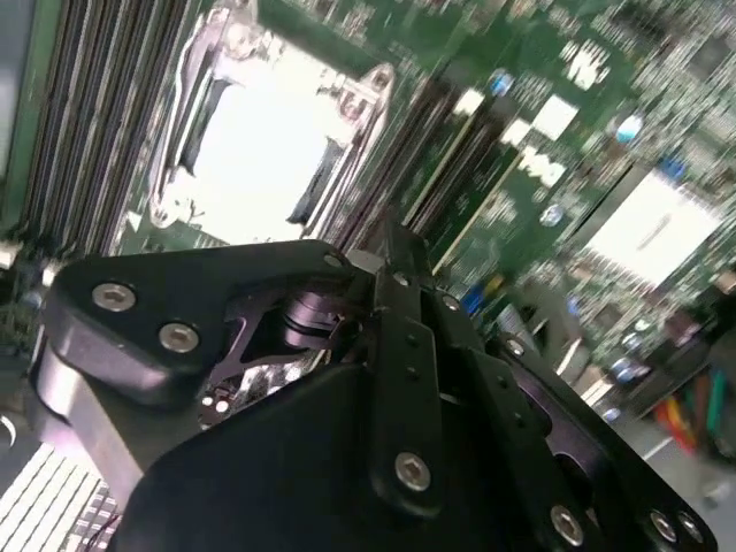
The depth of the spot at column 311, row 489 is 6.2 centimetres.
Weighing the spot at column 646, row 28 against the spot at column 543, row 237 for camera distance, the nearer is the spot at column 646, row 28.
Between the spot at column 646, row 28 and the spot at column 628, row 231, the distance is 7.8 centimetres.
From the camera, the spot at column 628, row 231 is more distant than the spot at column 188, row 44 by 3.1 centimetres.
